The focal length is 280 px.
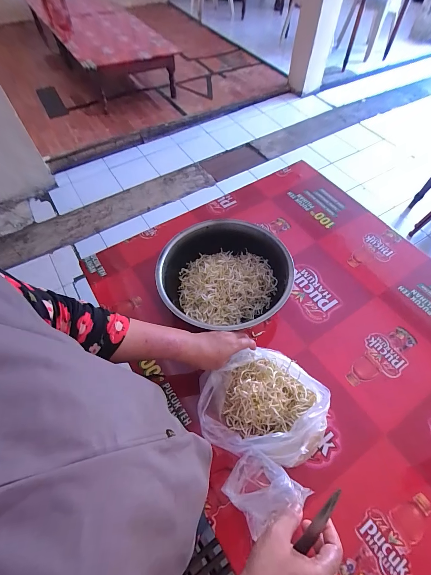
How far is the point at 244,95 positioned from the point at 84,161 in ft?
4.741

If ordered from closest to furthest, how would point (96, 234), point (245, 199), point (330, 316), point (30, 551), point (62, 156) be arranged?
1. point (30, 551)
2. point (330, 316)
3. point (245, 199)
4. point (96, 234)
5. point (62, 156)

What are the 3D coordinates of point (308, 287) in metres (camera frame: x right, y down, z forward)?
(0.241, 0.001, 0.700)

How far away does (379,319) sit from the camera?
0.643 metres

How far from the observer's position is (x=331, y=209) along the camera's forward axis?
0.830 m

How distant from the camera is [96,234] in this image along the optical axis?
1.820 meters

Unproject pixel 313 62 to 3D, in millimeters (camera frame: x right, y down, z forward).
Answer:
(778, -1756, 2213)

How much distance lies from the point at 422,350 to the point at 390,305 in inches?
4.87

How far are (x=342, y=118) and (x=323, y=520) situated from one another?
2680 millimetres

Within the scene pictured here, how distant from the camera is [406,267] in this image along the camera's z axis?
716mm

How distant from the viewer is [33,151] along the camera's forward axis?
197.1 centimetres

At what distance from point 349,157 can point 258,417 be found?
2.182m

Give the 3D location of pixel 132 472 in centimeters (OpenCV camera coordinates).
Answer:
(-7.0, 15.8, 23.2)

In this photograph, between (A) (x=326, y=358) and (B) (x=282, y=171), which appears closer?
(A) (x=326, y=358)

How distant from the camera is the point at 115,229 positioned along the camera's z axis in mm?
1852

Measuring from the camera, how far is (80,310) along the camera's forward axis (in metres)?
0.403

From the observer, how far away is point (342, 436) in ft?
1.695

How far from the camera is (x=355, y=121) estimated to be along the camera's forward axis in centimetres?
229.0

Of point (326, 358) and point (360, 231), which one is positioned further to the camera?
point (360, 231)

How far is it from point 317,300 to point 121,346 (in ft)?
1.573

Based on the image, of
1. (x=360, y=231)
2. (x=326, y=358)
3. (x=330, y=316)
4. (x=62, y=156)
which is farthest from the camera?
(x=62, y=156)

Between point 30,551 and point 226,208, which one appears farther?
point 226,208

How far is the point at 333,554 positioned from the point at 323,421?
19.7cm
